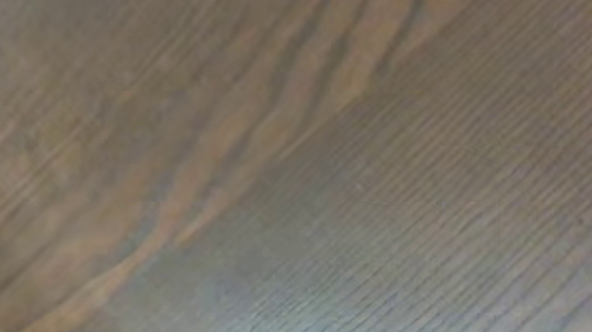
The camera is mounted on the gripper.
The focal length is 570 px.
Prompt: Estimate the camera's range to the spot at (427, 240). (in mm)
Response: 305

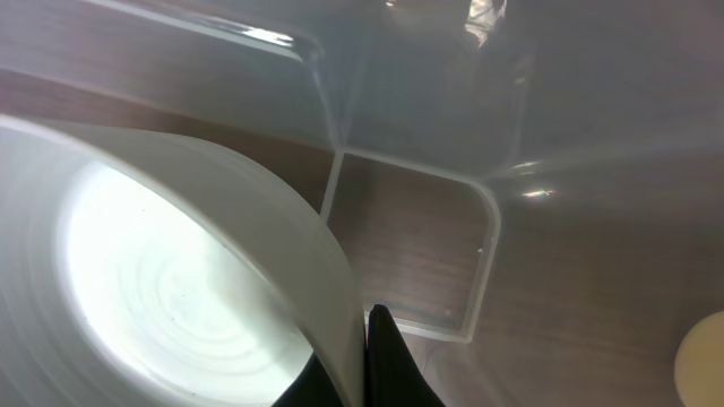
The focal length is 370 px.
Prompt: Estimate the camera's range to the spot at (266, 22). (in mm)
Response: 155

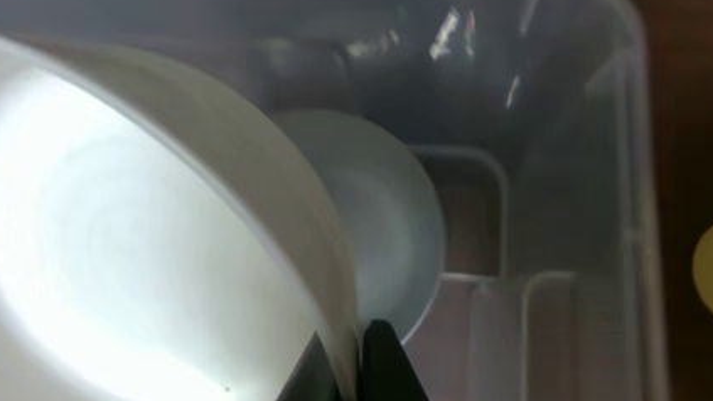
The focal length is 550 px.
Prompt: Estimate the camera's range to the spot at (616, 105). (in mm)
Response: 161

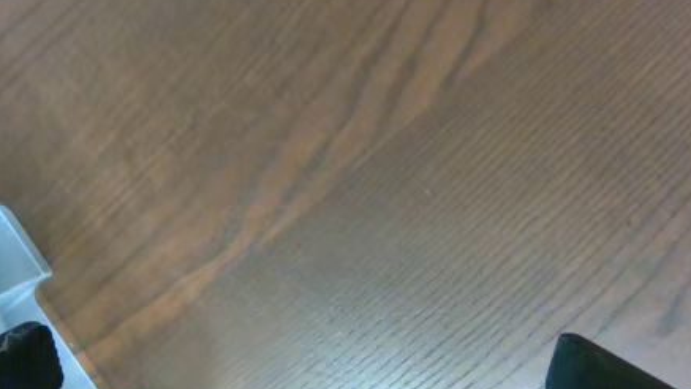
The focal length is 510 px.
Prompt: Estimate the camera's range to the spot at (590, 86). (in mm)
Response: 294

